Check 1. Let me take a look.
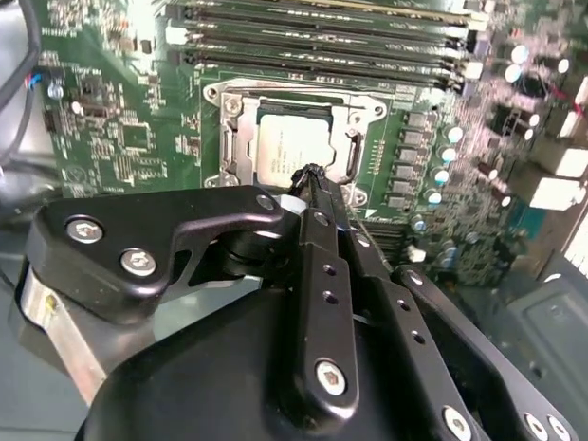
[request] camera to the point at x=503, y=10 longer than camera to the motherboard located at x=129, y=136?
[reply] Nope.
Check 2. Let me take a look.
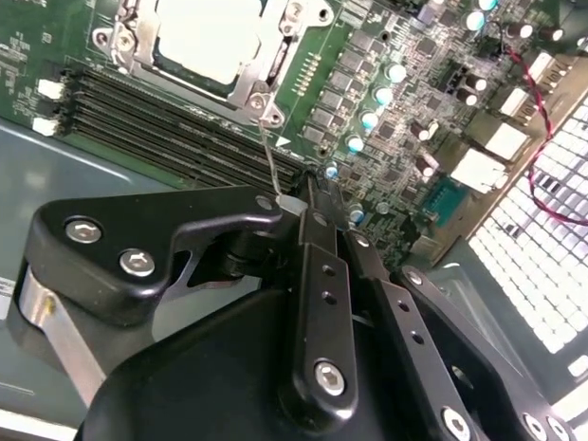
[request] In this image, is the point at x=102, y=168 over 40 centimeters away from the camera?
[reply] Nope.
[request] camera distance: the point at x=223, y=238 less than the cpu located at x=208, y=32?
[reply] Yep.
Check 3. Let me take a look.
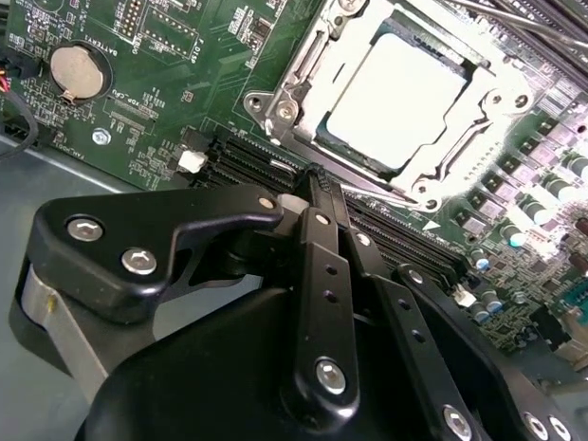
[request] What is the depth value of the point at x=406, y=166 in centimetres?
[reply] 16.4 centimeters.
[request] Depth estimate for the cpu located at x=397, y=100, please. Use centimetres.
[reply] 14.7 centimeters.
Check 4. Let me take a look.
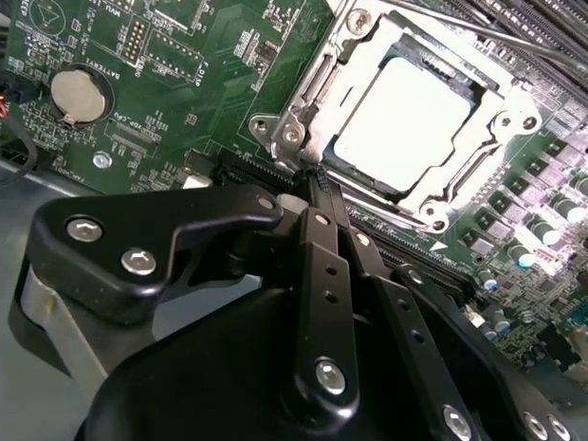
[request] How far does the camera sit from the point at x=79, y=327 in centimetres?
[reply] 6.8 centimeters.
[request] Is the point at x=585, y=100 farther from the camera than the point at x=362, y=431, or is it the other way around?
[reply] The point at x=585, y=100.
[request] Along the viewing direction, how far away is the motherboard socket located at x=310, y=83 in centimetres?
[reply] 14.0 centimeters.
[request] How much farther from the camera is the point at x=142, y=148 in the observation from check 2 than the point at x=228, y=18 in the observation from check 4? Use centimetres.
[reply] 7.7 centimeters.
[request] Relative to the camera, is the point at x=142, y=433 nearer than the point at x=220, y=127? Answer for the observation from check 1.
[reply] Yep.
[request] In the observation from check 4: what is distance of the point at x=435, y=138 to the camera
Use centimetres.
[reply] 14.9 centimeters.
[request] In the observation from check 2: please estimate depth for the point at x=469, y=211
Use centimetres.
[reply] 20.8 centimeters.
